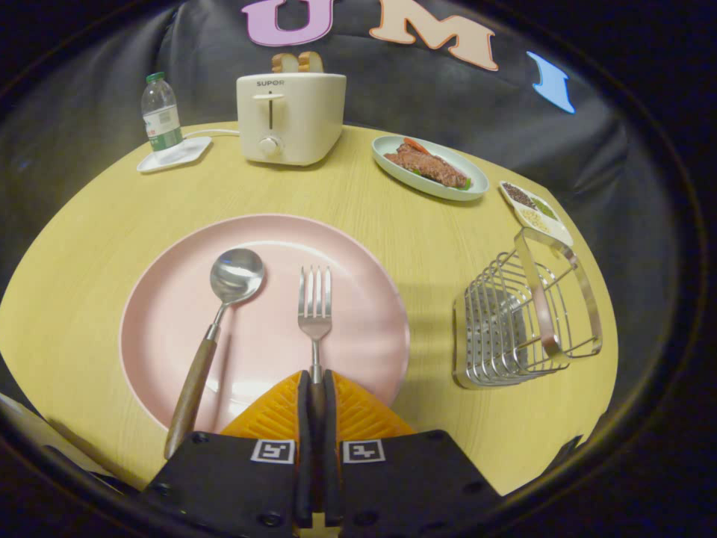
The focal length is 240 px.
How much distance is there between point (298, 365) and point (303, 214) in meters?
0.180

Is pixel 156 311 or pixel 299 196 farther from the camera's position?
pixel 299 196

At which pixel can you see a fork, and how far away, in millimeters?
[314,302], 182 millimeters

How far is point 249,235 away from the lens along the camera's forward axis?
0.674 ft

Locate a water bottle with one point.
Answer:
(160, 113)

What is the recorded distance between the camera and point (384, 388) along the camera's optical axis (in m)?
0.136

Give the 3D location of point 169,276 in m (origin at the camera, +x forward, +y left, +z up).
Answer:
(0.159, 0.156, -0.006)

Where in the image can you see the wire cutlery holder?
[521, 314]

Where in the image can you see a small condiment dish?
(533,209)

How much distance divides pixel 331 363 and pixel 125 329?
15.6cm

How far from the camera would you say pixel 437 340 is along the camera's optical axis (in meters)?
0.192

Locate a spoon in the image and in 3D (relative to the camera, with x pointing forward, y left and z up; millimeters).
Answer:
(218,321), at (146, 96, -42)

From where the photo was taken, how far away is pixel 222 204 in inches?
9.88

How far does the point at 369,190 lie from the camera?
0.308m

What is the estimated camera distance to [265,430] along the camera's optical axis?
0.233 feet

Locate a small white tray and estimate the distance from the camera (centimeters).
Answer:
(174,155), 30.1 centimeters

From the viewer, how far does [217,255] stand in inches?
7.54

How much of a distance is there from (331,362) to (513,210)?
0.409 metres

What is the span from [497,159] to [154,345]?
815 millimetres

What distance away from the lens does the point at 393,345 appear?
157 millimetres

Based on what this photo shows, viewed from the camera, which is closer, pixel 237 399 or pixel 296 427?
pixel 296 427

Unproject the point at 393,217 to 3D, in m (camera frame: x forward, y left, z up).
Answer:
(0.280, -0.043, 0.069)

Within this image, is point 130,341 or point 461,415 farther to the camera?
point 461,415
